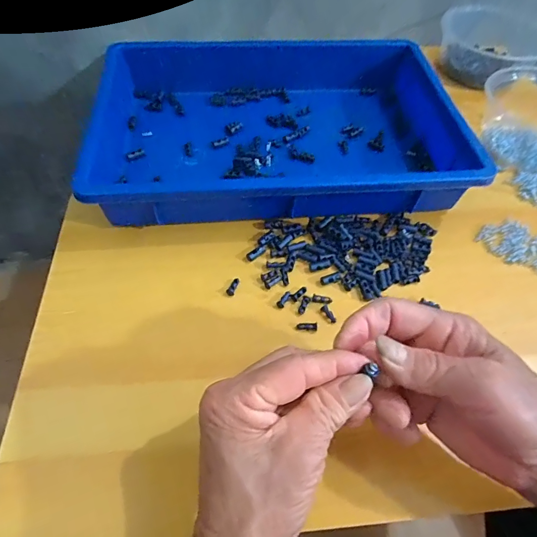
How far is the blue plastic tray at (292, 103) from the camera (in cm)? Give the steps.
Endpoints: (73, 173), (495, 165)
Physical span ≈ 46.5 cm
Span in pixels = √((495 − 73)² + (173 − 165)²) = 422 px
Focal length ≈ 380 px
Distance = focal length × physical span / span in pixels = 380 × 46.5 / 422 = 41.9 cm
